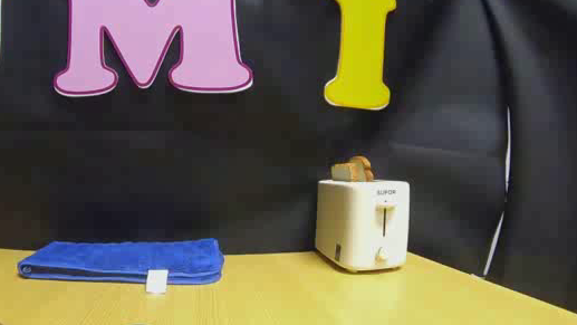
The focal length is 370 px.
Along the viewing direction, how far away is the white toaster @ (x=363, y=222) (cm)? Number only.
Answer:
57.5
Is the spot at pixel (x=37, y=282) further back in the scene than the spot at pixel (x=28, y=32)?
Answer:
no
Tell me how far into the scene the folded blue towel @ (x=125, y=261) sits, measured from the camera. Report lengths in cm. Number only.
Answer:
53.3
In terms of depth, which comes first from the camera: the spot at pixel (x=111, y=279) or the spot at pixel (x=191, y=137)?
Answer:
spot at pixel (x=111, y=279)
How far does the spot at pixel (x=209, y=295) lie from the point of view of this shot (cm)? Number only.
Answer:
46.3
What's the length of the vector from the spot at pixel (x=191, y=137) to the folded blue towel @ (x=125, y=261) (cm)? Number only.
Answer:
28.8
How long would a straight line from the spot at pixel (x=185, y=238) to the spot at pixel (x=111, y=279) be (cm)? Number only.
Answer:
22.5
